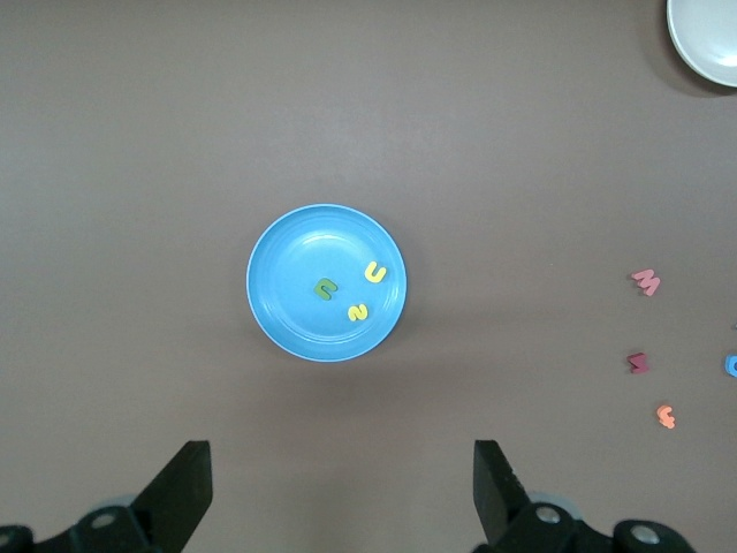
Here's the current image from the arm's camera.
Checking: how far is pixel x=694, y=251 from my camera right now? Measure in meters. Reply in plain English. The distance between the camera and pixel x=694, y=251 comes out to 0.569 m.
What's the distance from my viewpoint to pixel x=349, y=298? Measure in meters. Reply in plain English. The camera depth at pixel x=349, y=298 is 0.573 m.
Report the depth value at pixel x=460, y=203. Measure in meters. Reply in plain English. Along the camera's viewing axis, pixel x=460, y=203 is 0.561 m out.
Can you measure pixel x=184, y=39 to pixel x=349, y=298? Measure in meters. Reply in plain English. The segment joining pixel x=184, y=39 and pixel x=349, y=298 has a length of 0.374 m.
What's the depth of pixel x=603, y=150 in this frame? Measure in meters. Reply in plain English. In camera coordinates, pixel x=603, y=150 has a depth of 0.552 m.
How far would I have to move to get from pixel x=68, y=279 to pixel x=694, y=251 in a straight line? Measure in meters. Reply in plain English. The real-world distance between pixel x=68, y=279 and pixel x=694, y=251 is approximately 0.812 m.
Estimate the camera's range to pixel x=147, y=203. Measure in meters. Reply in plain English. Pixel x=147, y=203 sits 0.563 m from the camera.
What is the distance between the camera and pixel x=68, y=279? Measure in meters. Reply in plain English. The range from the camera to pixel x=68, y=279 is 0.576 m.
